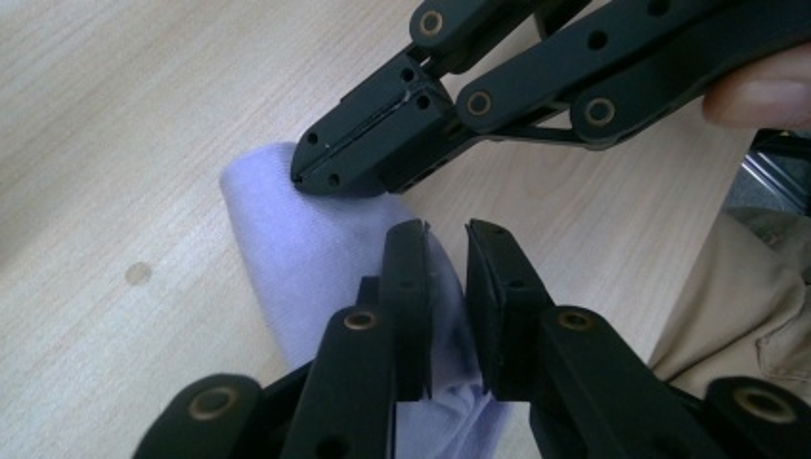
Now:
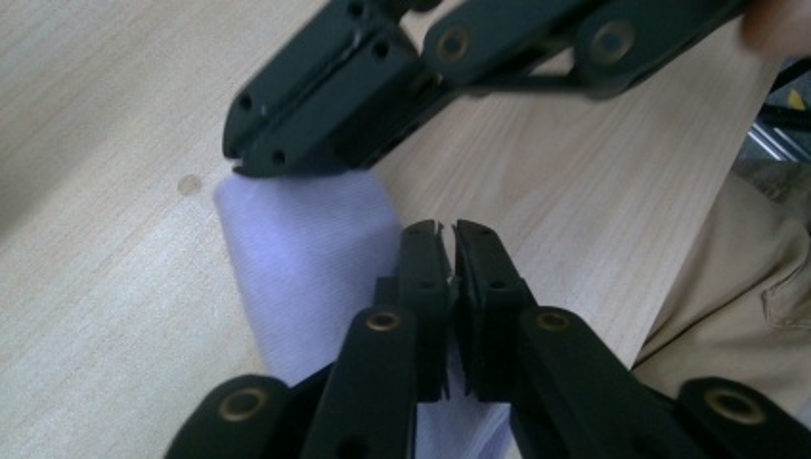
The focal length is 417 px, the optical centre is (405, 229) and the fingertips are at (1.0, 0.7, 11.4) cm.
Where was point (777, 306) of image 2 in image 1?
[771, 355]
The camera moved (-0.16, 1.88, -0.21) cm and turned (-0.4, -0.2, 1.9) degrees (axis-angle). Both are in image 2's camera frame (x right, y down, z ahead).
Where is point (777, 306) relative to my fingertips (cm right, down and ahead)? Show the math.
Match in image 1: (771, 355)
Lens distortion: small
Without the rotation = (771, 355) rotated by (0.4, 0.2, -1.9) degrees = (777, 340)
Parallax in y = 340 − 306 = 34 px
Pixels from centre = 340 − 229 = 111 px
Depth = (focal length × move down − pixels from centre × move ahead) / parallax = (417 × 1.88 − 111 × (-0.21)) / 34 = (783.96 − (-23.31)) / 34 = 807.27 / 34 = 23.7 cm
Right of the camera ≈ 21.4 cm
Down from the camera ≈ 4.4 cm
From the fingertips = (right, down, depth) − fingertips = (21.4, 4.4, 23.7) − (1.0, 0.7, 11.4) = (20.4, 3.7, 12.3) cm
Between the fingers? no
